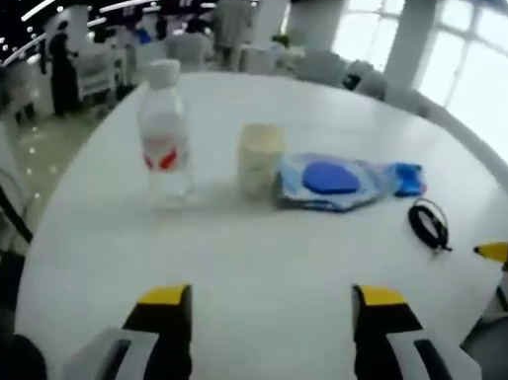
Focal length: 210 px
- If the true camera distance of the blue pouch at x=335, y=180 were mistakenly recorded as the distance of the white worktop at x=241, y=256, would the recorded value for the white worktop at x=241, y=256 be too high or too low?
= too high
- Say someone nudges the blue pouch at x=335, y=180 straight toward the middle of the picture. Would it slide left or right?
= left
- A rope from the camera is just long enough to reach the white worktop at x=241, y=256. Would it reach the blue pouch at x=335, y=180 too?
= no
